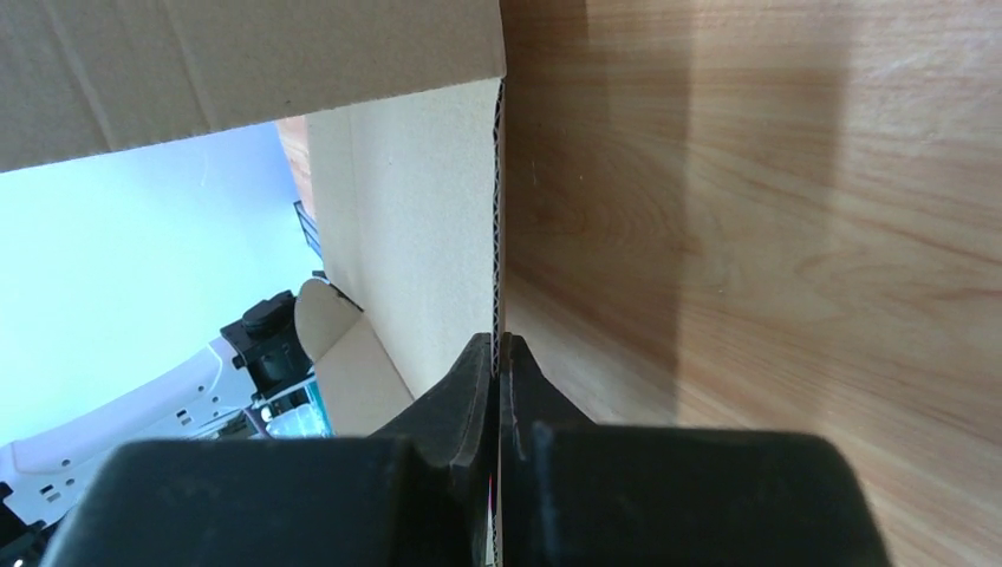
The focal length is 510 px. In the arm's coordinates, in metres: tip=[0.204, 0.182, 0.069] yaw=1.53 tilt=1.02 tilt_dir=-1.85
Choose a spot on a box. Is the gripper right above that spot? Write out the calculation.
Box: pixel (144, 71)
Where the gripper would land: (628, 272)
Gap right in the image ≈ -0.047 m
Gap up in the image ≈ 0.075 m
Image right, in the arm's axes = (cos(yaw), sin(yaw)) = (cos(1.53), sin(1.53)) = (0.041, 0.999)
Image up, in the arm's axes = (-sin(yaw), cos(yaw)) = (-0.999, 0.041)
Move = gap right × image right + gap up × image up = -0.047 × (0.041, 0.999) + 0.075 × (-0.999, 0.041) = (-0.077, -0.044) m
Target = tip + move = (0.204, 0.182) + (-0.077, -0.044) = (0.127, 0.138) m
Distance to move = √((-0.077)² + (-0.044)²) = 0.089 m
Lined up (within 0.02 m)? 0.089 ≥ 0.02, so no
